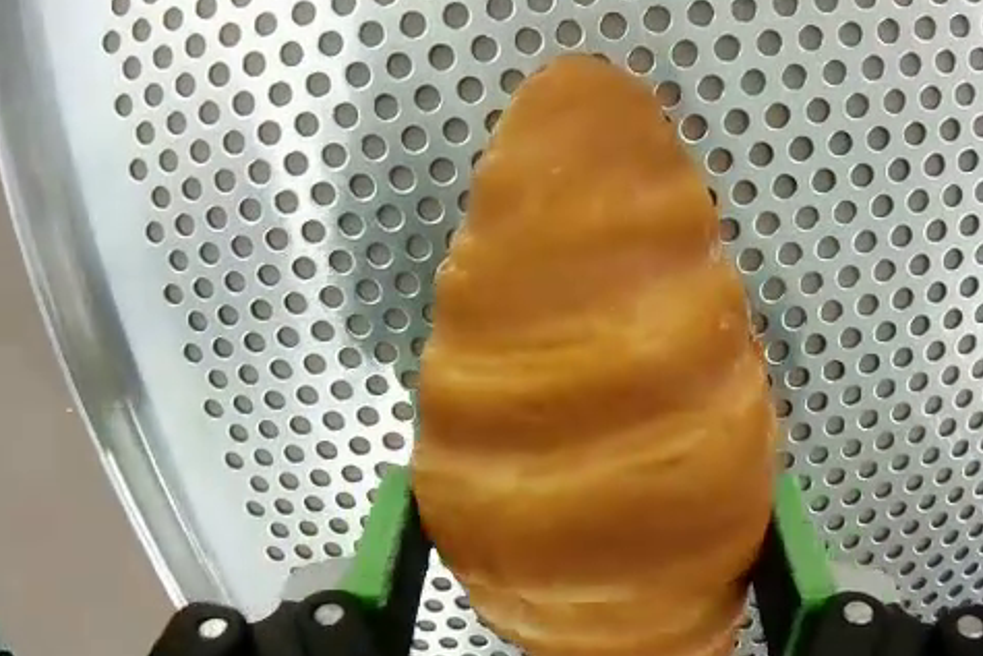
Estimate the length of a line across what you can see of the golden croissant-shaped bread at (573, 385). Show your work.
Real size ≈ 5.7 cm
Edges: (421, 376), (768, 397)
Size in pixels = √((768 − 421)² + (397 − 376)²) = 348 px
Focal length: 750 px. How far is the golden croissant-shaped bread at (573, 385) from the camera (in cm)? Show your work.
Depth = focal length × real size / size in pixels = 750 × 5.7 / 348 = 12.3 cm
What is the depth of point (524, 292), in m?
0.112
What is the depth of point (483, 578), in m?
0.120
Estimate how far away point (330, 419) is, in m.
0.158
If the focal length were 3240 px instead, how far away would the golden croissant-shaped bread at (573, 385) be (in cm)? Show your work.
Depth = focal length × real size / size in pixels = 3240 × 5.7 / 348 = 53.1 cm
